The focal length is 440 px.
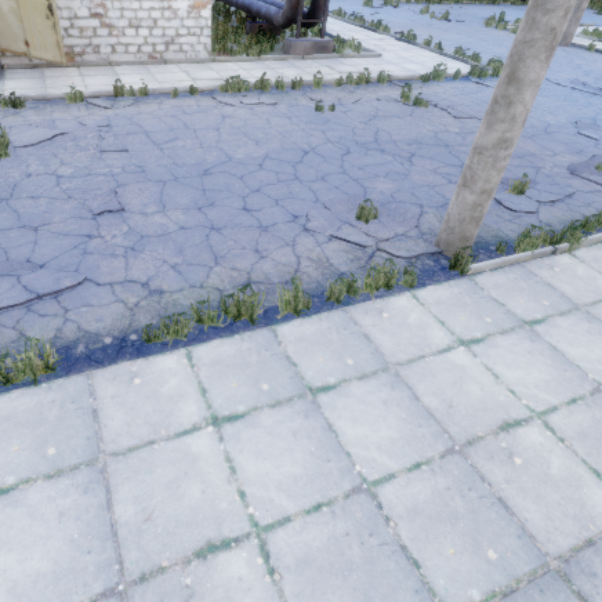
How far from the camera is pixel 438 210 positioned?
25.6 ft

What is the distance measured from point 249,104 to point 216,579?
34.3 ft

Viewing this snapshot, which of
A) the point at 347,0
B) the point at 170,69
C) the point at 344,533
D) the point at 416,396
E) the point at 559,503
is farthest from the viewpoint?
the point at 347,0

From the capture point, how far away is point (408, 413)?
4.52 metres

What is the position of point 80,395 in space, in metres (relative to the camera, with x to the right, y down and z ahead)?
(-2.12, 0.90, 4.08)

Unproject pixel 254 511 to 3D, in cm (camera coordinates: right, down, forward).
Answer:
(-38, 165, 358)

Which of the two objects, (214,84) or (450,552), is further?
(214,84)

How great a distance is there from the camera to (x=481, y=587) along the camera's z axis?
11.4 feet

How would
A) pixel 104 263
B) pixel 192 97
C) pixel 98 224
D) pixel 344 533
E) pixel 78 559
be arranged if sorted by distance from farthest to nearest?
pixel 192 97 > pixel 98 224 > pixel 104 263 > pixel 344 533 > pixel 78 559

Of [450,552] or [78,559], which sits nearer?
[78,559]

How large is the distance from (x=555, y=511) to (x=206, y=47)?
15349mm

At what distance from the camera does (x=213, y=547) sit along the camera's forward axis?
333 cm

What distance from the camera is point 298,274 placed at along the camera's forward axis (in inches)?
235

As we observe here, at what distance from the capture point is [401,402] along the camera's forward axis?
4.60 metres

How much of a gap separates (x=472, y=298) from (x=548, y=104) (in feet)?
36.1

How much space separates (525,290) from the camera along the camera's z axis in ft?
20.8

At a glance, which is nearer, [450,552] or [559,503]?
[450,552]

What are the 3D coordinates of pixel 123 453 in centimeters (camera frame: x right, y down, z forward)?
(-154, 131, 374)

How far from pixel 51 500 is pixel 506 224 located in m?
7.44

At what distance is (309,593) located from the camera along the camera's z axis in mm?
3237

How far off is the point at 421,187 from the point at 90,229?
5901 mm

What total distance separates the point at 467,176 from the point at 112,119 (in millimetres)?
7690

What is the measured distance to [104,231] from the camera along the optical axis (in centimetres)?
613
